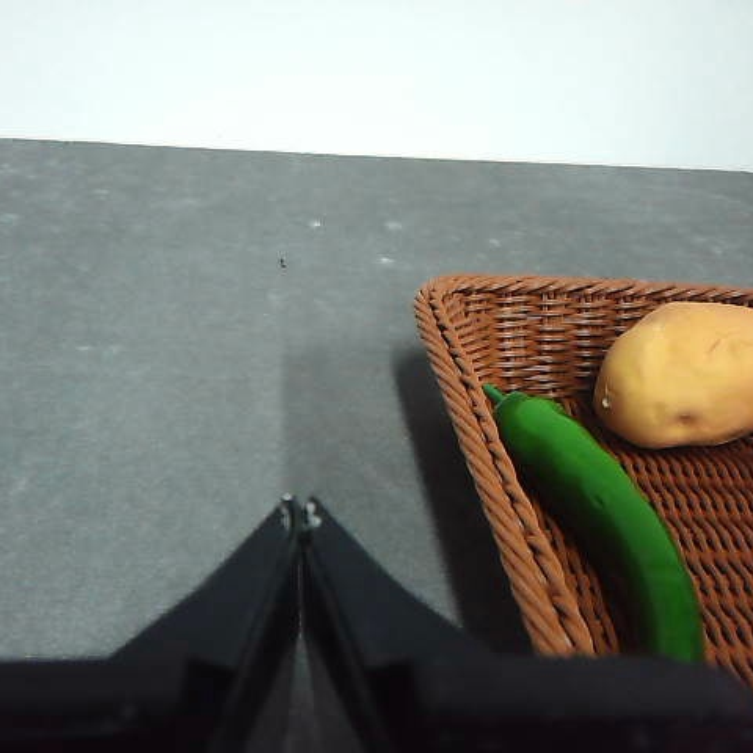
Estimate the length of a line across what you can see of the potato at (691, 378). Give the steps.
Physical size ≈ 6.3 cm
Edge pixels: (691, 303), (691, 444)
Size in pixels = 444 − 303 = 141 px
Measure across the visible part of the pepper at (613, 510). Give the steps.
Physical size ≈ 2.9 cm
Edge pixels: (574, 536), (641, 492)
Size in pixels = √((641 − 574)² + (536 − 492)²) = 80 px
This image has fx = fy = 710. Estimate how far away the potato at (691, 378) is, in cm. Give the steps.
Distance from the camera = focal length × physical size / size in pixels = 710 × 6.3 / 141 = 31.7 cm
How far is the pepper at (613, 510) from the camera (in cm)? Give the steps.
Distance from the camera = focal length × physical size / size in pixels = 710 × 2.9 / 80 = 25.7 cm
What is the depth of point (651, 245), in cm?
57.4
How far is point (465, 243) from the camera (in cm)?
55.7
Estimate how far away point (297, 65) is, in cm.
68.6
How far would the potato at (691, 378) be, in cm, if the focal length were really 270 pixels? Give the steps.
Distance from the camera = focal length × physical size / size in pixels = 270 × 6.3 / 141 = 12.1 cm
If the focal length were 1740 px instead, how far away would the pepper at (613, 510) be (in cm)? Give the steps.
Distance from the camera = focal length × physical size / size in pixels = 1740 × 2.9 / 80 = 63.1 cm
